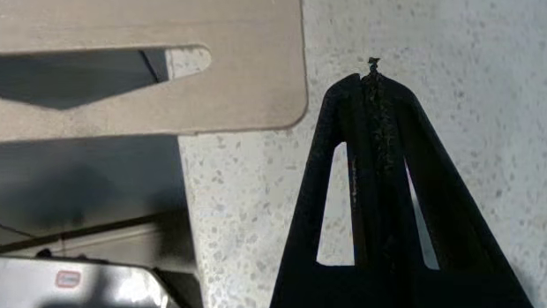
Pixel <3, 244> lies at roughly 109.8 cm from the camera.
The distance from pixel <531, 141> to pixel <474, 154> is 3.3 cm.
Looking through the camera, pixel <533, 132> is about 29.7 cm away.
